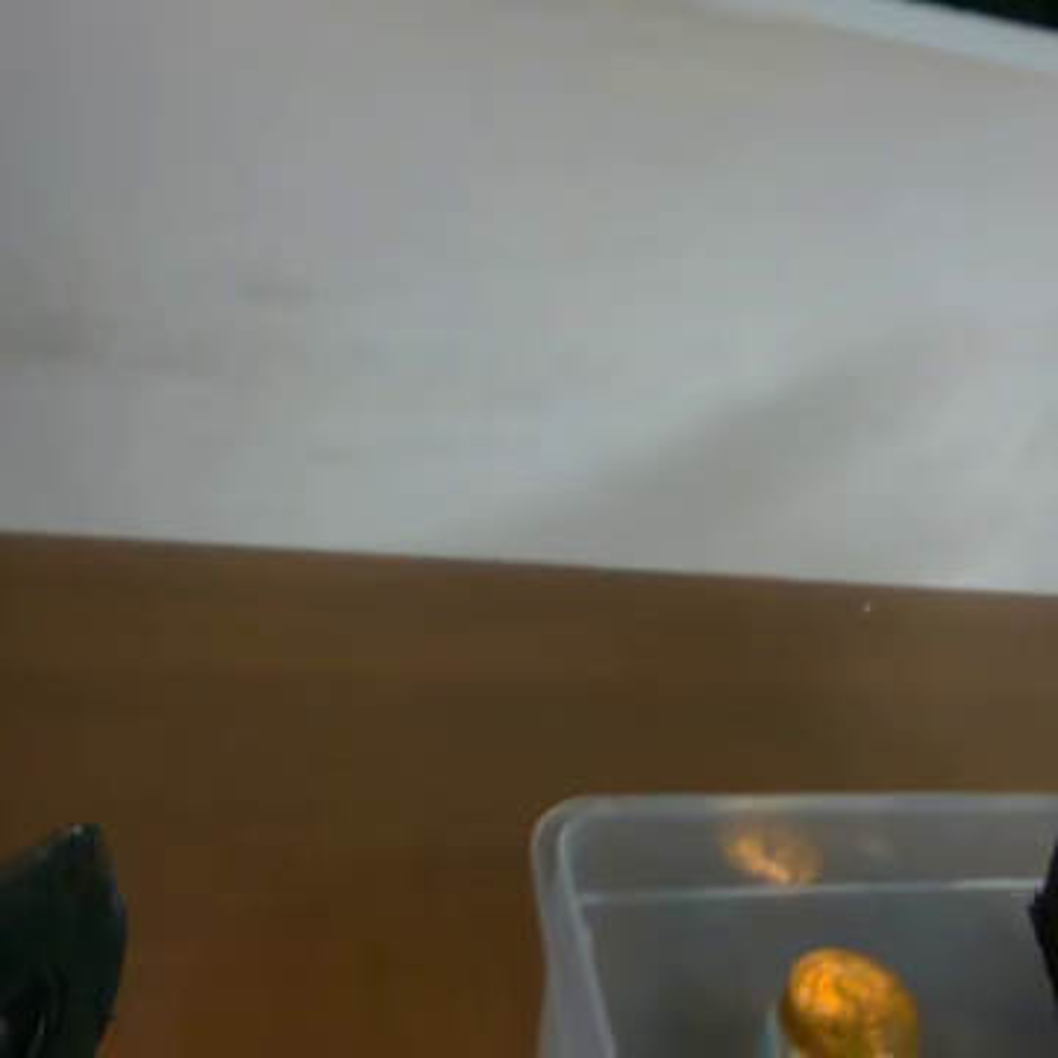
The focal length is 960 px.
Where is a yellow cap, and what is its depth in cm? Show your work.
Position in the image: (850, 1009)
Edges: (780, 1002), (915, 1002)
Span in the image = 915 - 780 = 135 px
Physical span ≈ 4.0 cm
Depth = focal length · physical span / span in the image = 960 · 4.0 / 135 = 28.4 cm
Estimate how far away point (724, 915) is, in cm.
29.5
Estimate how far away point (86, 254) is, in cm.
53.3
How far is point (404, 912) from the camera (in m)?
0.354
